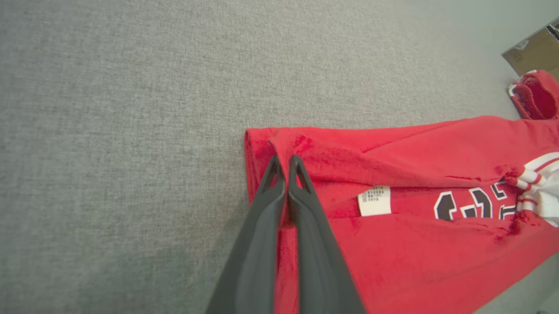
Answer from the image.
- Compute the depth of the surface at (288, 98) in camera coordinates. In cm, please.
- about 14.6 cm
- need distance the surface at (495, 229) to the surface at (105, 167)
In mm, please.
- about 285 mm
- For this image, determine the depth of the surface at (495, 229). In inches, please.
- about 6.9 in
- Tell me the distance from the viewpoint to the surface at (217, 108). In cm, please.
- about 12.4 cm
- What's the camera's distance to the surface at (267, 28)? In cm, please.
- about 16.4 cm
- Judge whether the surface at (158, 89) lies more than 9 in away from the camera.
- nope
